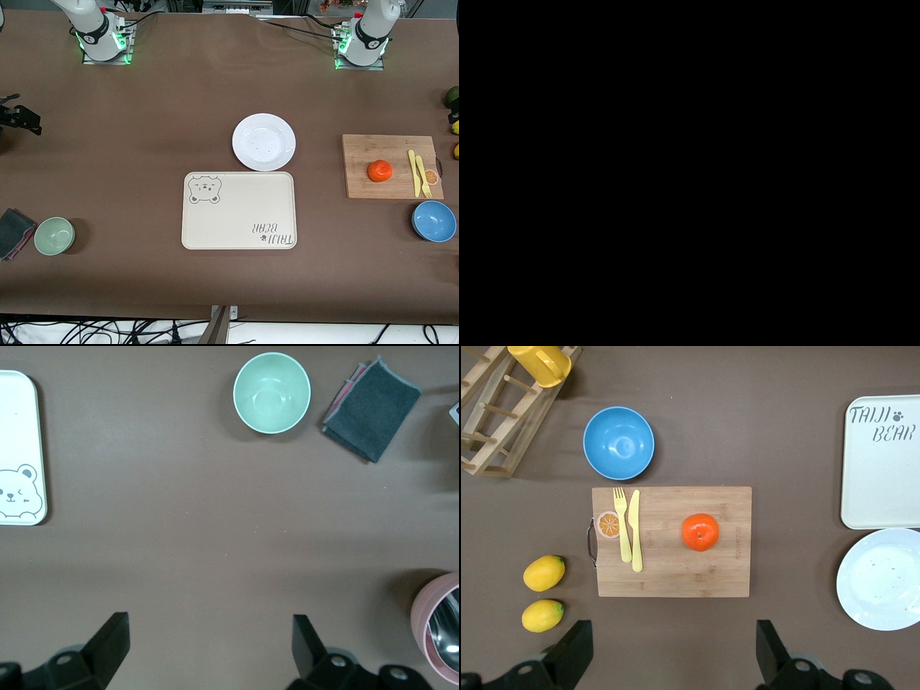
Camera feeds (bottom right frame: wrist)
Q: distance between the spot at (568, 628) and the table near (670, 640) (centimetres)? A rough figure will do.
24 cm
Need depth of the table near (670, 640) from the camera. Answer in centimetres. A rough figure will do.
63 cm
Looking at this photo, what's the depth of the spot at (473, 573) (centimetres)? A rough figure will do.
62 cm
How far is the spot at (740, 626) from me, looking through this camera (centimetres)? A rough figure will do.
62 cm
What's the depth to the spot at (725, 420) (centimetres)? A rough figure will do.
56 cm
